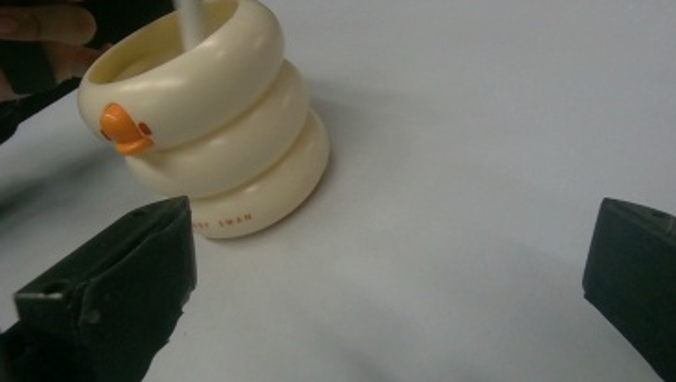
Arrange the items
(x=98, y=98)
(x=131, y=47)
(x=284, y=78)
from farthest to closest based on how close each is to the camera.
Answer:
(x=131, y=47)
(x=284, y=78)
(x=98, y=98)

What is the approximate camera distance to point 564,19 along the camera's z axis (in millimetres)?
266

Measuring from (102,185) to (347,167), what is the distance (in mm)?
209

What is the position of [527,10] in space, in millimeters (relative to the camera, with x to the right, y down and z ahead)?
(140, -133, 290)

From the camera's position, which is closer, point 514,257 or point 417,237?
point 514,257

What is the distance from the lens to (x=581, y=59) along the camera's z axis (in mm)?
231

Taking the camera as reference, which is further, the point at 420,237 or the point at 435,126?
the point at 435,126

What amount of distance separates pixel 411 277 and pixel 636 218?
10.6cm

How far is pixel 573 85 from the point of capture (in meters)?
0.217

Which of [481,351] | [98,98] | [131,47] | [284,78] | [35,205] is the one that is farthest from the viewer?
[35,205]

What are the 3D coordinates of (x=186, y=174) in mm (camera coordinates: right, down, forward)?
(-67, -7, 178)

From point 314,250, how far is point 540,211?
10.6 cm

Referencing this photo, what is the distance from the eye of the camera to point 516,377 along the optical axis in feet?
0.429

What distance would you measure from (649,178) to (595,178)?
0.019m

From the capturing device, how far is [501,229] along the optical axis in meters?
0.171

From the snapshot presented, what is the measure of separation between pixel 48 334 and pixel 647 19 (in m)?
0.316

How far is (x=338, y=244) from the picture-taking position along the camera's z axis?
197 millimetres

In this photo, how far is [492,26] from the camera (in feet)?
0.952

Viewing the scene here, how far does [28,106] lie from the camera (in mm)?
511

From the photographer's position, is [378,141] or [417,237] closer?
[417,237]

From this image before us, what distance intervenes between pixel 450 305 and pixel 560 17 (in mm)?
227

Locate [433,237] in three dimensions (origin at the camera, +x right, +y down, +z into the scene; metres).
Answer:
(0.044, 0.021, 0.181)

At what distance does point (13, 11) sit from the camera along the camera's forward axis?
215mm
